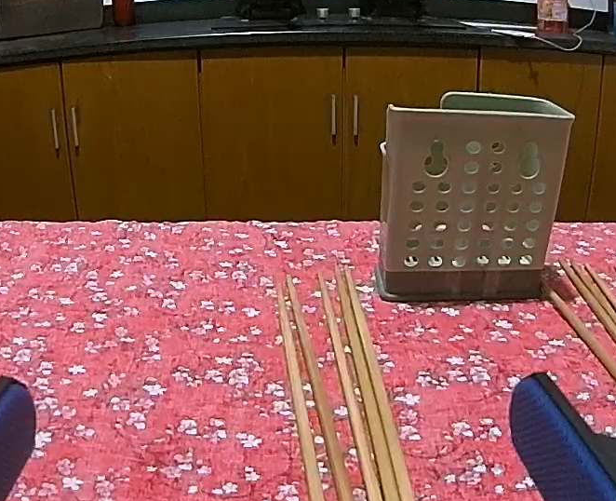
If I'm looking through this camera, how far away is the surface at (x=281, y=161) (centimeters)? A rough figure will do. 156 centimeters
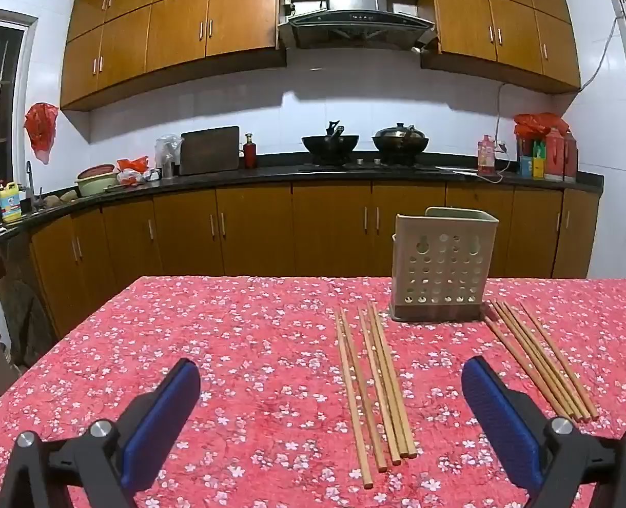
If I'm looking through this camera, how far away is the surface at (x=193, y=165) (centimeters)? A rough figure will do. 197 centimeters
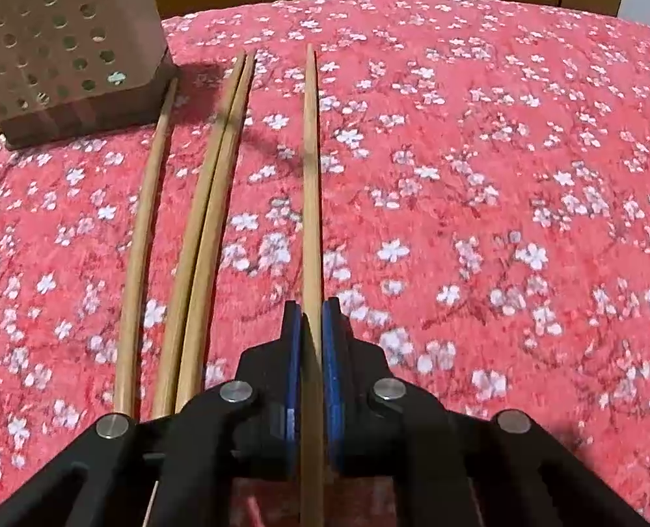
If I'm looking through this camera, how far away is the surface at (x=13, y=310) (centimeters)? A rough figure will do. 14 centimeters
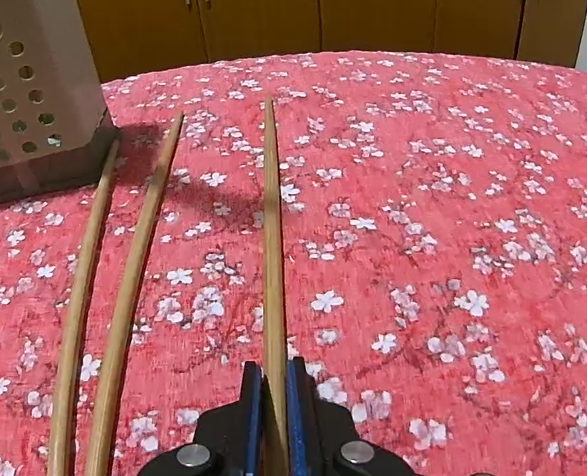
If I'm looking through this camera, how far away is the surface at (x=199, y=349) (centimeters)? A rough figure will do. 14 centimeters
